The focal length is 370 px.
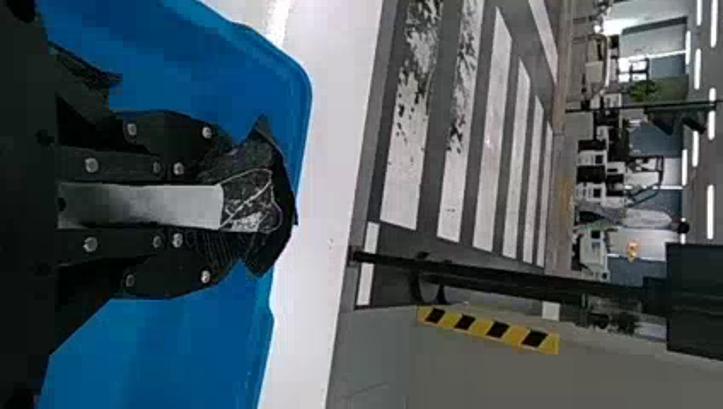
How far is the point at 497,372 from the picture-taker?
197.6 cm

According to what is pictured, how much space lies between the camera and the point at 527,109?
4.487 metres

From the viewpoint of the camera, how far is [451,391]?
209.3cm

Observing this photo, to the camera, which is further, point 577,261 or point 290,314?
point 577,261

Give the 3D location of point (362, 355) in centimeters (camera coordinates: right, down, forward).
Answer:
(-2.5, 75.5, 182.8)

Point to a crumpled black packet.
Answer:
[253,183]

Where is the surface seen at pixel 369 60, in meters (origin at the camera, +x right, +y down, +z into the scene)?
(0.003, -0.197, 0.512)

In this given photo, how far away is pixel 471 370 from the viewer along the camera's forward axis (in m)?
2.052

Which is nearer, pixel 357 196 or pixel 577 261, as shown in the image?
pixel 357 196

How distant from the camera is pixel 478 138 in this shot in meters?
3.094

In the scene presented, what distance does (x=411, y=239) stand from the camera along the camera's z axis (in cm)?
221.1

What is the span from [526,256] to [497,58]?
253.2cm

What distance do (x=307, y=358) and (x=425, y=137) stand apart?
2017 millimetres

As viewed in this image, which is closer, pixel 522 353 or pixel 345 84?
pixel 345 84

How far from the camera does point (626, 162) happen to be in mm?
8437

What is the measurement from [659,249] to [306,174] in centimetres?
1135.6

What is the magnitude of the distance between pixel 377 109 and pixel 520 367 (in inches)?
59.81

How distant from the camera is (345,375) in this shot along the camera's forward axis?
1724 mm
